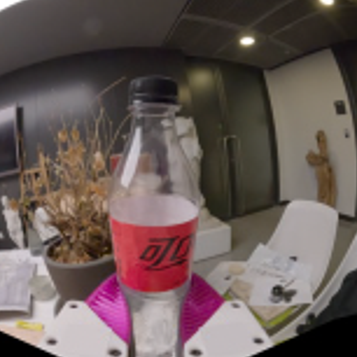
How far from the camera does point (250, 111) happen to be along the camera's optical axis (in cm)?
325.9

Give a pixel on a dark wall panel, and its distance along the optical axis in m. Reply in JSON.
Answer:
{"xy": [33, 120], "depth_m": 1.968}

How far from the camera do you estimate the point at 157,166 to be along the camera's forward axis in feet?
0.295

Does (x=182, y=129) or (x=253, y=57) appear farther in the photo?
(x=253, y=57)

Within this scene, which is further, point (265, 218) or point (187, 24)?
point (265, 218)

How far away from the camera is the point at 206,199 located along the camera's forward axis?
3078 mm

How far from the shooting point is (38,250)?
745 mm

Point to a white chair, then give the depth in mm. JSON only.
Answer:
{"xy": [313, 236], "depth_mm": 836}

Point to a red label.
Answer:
(155, 241)

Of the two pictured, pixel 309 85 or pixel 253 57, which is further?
pixel 253 57

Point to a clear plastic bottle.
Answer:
(155, 213)

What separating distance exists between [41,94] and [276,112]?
3870 millimetres

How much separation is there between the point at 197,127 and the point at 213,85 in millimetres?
793

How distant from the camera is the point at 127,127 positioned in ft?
7.871

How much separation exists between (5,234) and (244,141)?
3.841 m

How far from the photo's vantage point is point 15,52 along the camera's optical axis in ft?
4.600

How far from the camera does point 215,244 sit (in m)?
2.048

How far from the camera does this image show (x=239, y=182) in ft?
10.664

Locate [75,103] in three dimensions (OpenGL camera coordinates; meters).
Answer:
(-1.220, 0.940, -2.144)

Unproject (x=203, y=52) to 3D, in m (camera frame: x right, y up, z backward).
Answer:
(0.455, 1.975, -2.731)

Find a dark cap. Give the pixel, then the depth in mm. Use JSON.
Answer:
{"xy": [155, 91], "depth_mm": 90}

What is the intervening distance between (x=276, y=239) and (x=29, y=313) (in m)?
1.230
